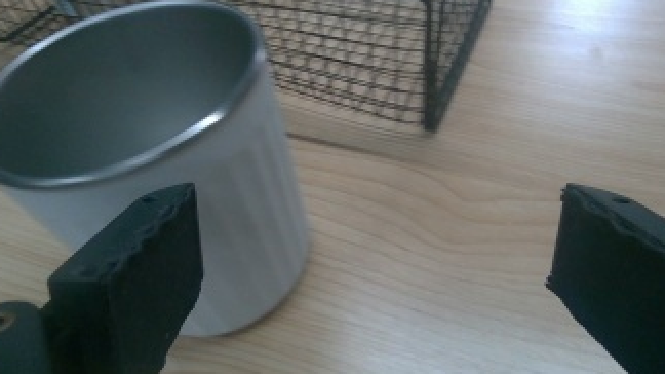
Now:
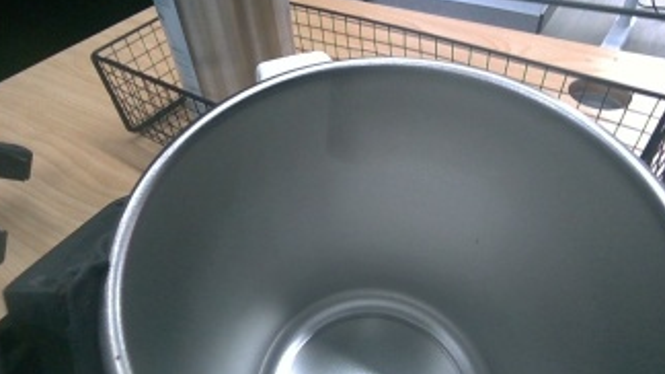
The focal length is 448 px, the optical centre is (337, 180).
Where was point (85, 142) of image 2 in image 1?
out of view
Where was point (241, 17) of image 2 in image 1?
out of view
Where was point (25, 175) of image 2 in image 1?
out of view
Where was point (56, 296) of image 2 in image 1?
on the gripper
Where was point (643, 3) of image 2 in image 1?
out of view
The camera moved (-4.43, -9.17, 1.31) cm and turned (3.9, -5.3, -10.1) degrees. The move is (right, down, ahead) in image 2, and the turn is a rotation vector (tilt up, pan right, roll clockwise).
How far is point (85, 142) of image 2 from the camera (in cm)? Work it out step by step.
Same point in image 1: out of view, so can't triangulate
Estimated depth ≈ 39.5 cm
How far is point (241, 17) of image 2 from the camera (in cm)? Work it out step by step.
Same point in image 1: out of view, so can't triangulate
Estimated depth ≈ 27.4 cm
